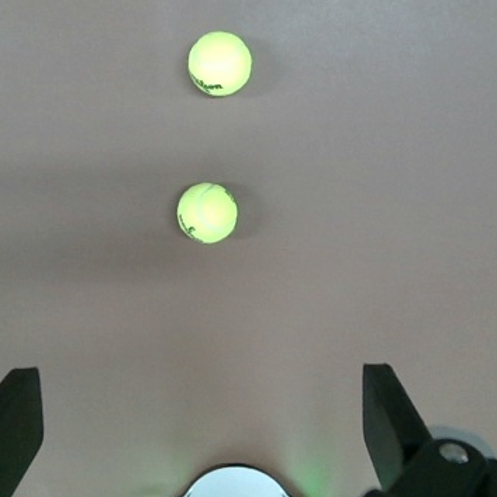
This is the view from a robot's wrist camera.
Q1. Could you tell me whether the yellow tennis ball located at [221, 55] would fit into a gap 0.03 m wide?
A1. no

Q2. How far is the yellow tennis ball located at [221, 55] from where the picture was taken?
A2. 0.562 m

